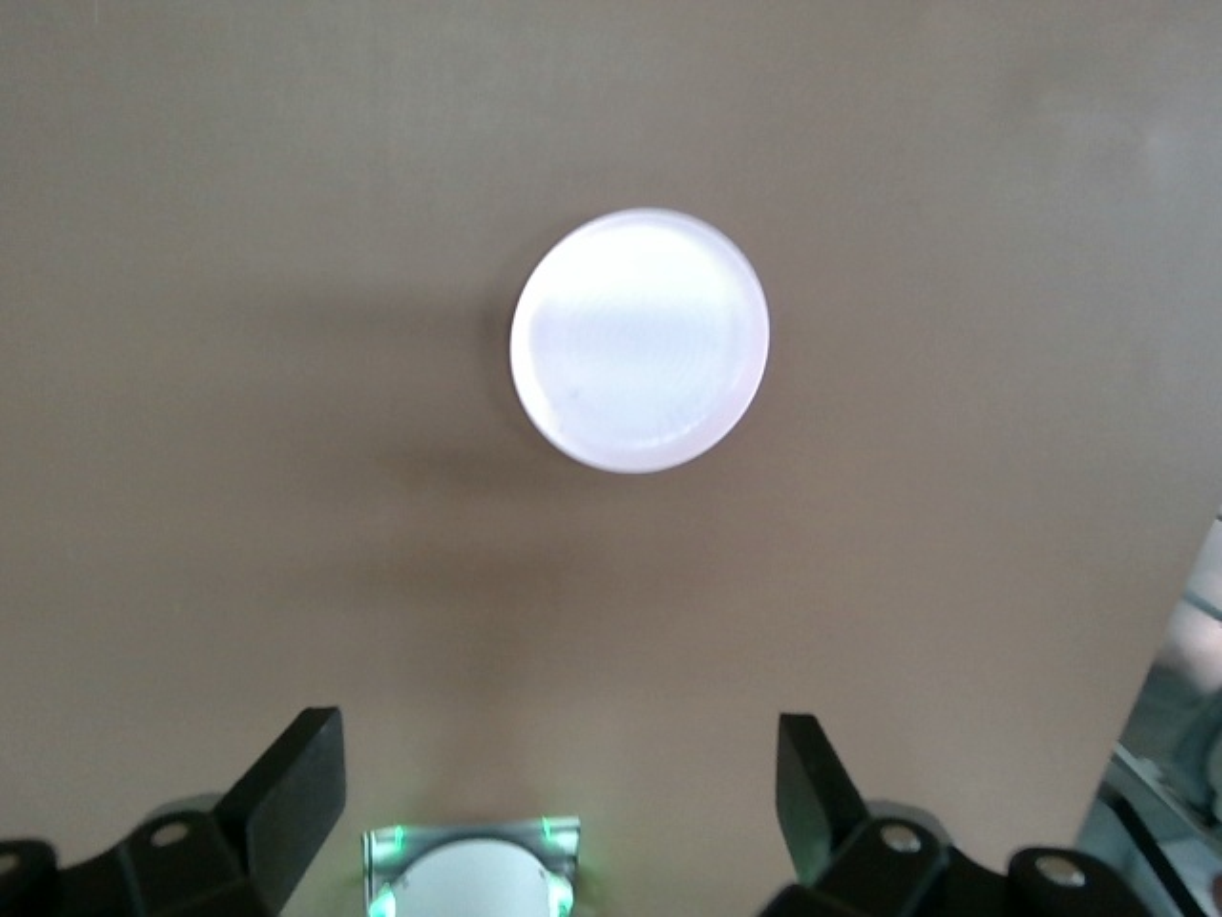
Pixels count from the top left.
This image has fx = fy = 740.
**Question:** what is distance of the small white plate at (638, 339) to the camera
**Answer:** 21.1 in

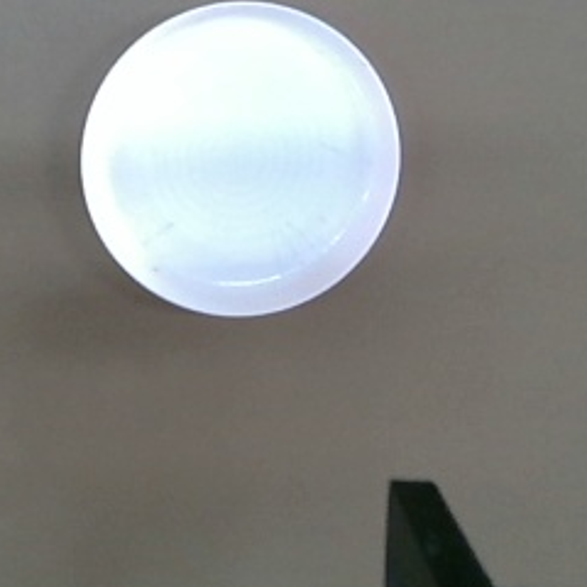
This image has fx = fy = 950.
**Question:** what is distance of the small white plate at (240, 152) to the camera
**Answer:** 22.2 in

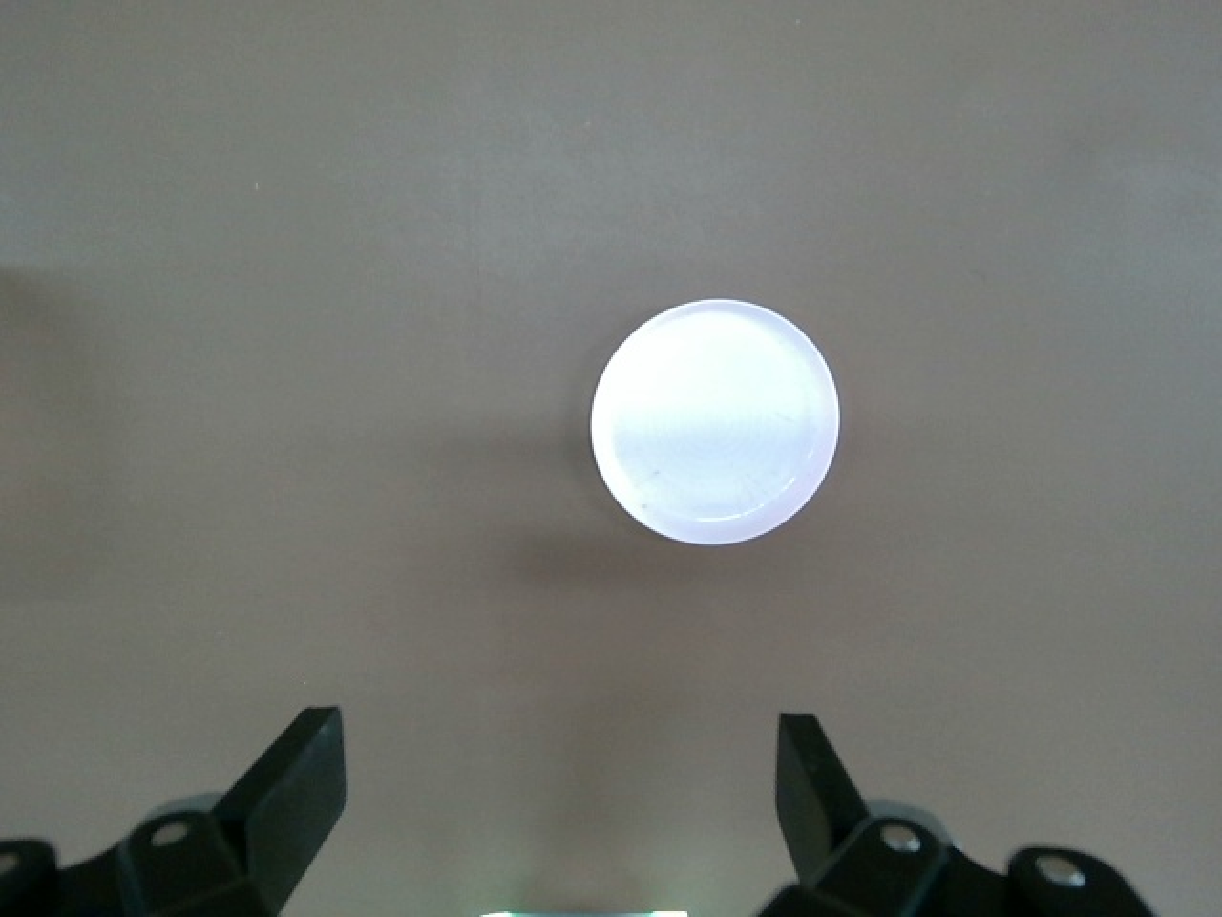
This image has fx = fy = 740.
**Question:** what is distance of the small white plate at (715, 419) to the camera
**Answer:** 22.3 in

